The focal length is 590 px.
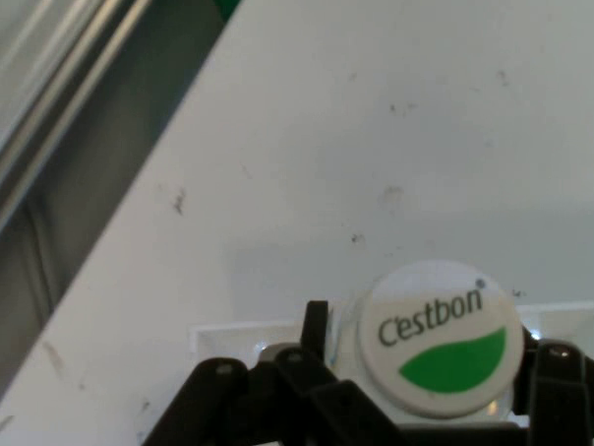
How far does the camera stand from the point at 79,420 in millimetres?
375

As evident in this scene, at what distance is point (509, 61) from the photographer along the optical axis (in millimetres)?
395

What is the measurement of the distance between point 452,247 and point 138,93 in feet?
1.397

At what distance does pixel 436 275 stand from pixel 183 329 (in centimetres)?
25.7

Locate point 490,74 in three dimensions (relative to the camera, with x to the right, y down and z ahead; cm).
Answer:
(12.7, -9.8, 39.4)

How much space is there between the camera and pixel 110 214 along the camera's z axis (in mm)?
721

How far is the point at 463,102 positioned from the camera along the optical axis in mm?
391

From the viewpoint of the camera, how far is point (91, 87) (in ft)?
1.685

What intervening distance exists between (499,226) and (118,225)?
250mm

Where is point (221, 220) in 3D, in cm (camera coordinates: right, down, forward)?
(-5.1, -0.2, 39.8)

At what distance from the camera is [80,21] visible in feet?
1.587

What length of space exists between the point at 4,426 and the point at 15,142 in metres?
0.220

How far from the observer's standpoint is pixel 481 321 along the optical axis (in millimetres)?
145

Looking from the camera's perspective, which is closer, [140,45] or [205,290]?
[205,290]

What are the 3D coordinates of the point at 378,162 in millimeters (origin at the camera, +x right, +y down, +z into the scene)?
(53, -39, 389)

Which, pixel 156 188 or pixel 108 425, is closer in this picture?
pixel 108 425

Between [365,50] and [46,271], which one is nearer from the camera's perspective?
[365,50]

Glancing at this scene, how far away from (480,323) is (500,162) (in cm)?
25.1

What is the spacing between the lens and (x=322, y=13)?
1.432ft

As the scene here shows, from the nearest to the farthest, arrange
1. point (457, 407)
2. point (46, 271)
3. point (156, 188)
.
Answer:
point (457, 407)
point (156, 188)
point (46, 271)

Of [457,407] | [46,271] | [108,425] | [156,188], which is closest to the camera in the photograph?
[457,407]

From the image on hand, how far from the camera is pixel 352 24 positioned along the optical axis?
0.428 metres

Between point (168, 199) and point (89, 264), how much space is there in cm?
6.9
